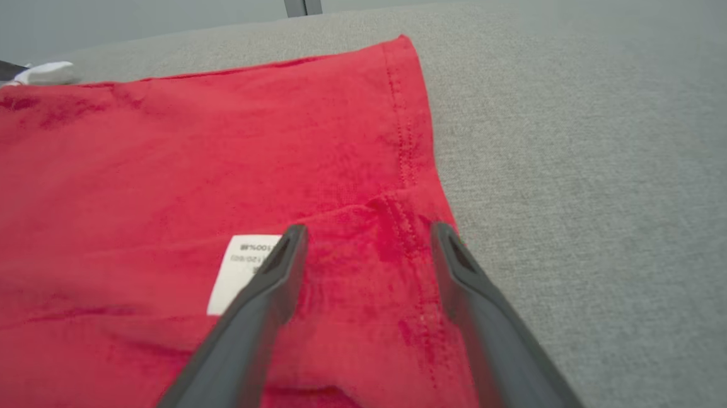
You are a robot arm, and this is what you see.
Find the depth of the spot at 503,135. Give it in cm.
17.0

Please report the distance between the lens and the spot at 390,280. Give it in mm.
115

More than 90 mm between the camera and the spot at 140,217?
yes

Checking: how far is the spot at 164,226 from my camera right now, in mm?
140

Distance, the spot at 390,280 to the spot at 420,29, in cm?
24.3

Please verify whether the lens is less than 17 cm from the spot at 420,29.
no

